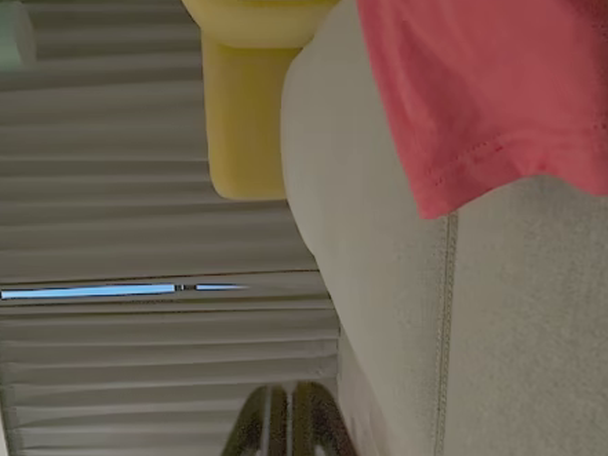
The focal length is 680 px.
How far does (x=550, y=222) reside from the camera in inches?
10.15

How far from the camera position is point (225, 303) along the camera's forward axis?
3775mm

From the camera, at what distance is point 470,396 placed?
13.61 inches

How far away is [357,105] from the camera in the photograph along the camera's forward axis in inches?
32.47

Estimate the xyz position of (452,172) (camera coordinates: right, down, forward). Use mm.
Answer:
(53, -19, 251)

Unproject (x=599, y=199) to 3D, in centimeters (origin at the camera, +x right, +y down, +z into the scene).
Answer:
(9.4, -0.9, 22.4)

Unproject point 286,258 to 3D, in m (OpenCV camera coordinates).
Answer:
(-0.099, 0.170, 3.749)

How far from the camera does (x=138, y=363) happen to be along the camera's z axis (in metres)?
3.815

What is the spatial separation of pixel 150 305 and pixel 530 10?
3726mm

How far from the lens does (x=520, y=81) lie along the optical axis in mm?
197

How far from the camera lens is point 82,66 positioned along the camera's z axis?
350.2 cm

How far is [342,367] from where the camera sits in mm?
3712

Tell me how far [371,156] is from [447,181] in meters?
0.483

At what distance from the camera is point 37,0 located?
3439 millimetres

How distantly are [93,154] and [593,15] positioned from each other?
3.625 metres
